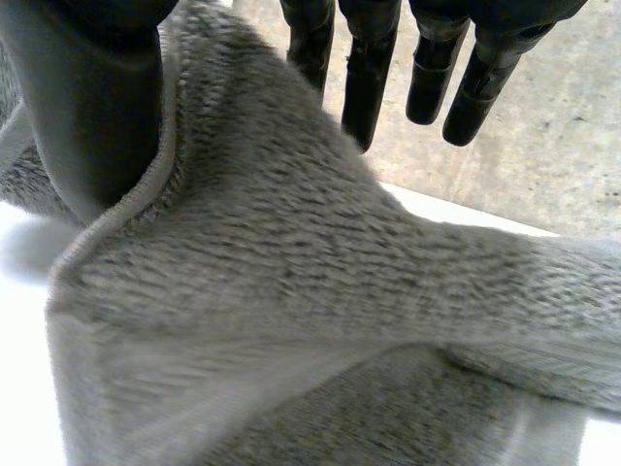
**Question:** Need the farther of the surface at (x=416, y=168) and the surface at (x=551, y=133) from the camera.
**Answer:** The surface at (x=416, y=168).

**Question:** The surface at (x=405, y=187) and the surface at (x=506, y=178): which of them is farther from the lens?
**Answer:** The surface at (x=405, y=187).

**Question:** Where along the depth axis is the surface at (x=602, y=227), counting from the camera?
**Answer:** 545 mm.

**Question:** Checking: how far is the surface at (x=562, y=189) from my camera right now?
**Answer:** 565 mm.

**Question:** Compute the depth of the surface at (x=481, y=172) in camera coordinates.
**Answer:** 622 mm.

